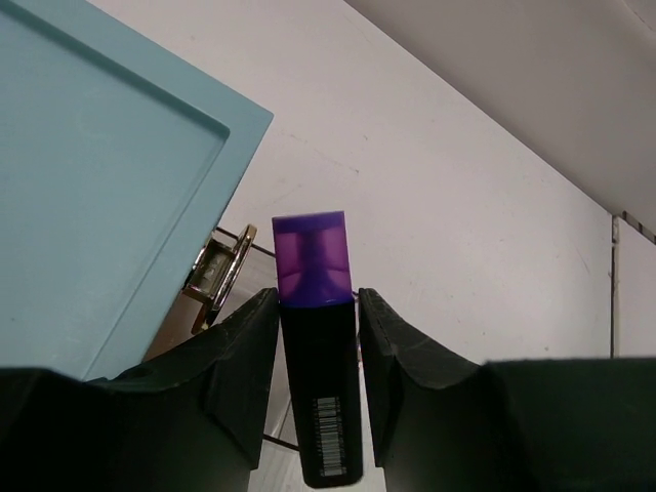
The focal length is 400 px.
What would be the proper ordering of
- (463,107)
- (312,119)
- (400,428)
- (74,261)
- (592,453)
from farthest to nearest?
(463,107) → (312,119) → (74,261) → (400,428) → (592,453)

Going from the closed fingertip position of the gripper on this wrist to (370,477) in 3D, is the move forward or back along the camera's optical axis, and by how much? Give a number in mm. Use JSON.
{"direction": "forward", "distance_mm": 94}

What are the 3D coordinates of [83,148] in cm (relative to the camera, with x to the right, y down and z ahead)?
(-5.8, -2.4, 9.3)

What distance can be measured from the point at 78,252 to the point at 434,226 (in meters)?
0.29

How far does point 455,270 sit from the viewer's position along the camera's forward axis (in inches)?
13.20

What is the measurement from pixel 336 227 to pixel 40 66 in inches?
3.62

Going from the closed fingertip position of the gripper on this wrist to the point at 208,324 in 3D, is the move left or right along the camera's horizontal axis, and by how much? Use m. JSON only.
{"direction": "left", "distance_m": 0.032}

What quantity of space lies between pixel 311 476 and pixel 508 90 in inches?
16.51

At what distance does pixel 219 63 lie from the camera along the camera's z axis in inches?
11.83

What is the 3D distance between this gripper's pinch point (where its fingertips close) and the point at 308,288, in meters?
0.01

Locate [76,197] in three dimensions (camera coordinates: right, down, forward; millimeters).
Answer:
(-57, -12, 89)

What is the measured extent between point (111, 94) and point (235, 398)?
0.08m

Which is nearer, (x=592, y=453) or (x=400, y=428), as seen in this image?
(x=592, y=453)

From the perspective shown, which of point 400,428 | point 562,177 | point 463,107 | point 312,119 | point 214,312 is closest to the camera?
point 400,428

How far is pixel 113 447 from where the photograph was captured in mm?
48

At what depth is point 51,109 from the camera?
0.09 meters

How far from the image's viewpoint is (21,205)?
84 mm

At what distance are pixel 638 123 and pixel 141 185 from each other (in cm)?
48.4

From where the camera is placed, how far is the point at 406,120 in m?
0.37

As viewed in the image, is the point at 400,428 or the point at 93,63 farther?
the point at 93,63

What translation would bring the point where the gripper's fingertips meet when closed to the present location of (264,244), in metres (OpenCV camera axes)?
(-0.038, -0.021, 0.117)

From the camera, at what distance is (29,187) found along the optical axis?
0.09 m

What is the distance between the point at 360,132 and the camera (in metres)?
0.34

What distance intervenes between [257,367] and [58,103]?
83 millimetres

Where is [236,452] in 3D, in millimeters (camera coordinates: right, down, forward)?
(-21, 46, 90)

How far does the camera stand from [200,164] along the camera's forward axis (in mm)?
105

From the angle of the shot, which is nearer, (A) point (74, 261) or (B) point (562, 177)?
(A) point (74, 261)
